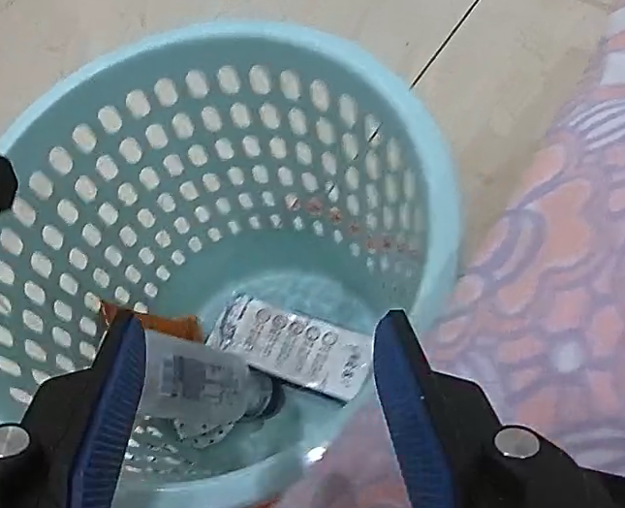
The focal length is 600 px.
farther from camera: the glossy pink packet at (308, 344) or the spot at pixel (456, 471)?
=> No glossy pink packet in this image
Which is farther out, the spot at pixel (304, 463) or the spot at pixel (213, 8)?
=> The spot at pixel (213, 8)
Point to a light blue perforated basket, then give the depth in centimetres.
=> (228, 36), 32.9cm
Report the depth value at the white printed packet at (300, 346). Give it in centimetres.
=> Approximately 47.0cm
